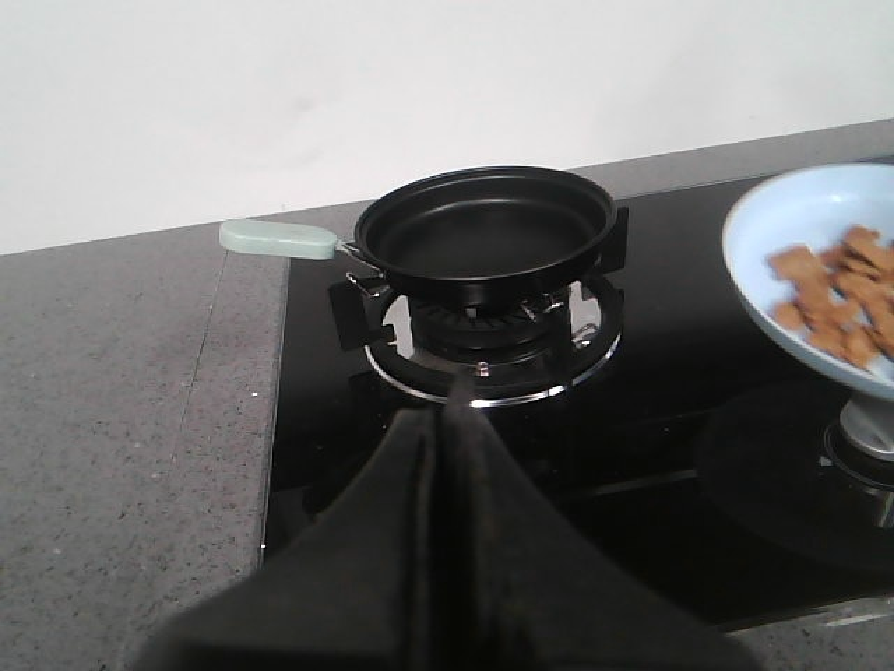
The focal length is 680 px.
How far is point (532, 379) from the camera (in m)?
0.41
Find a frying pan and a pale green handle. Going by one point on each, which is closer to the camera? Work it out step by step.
Frying pan: pixel (479, 236), depth: about 47.6 cm
Pale green handle: pixel (249, 236), depth: about 37.3 cm
Compare the depths: 37.3 < 47.6
Closer: pale green handle
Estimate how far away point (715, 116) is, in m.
0.73
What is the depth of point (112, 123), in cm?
63.0
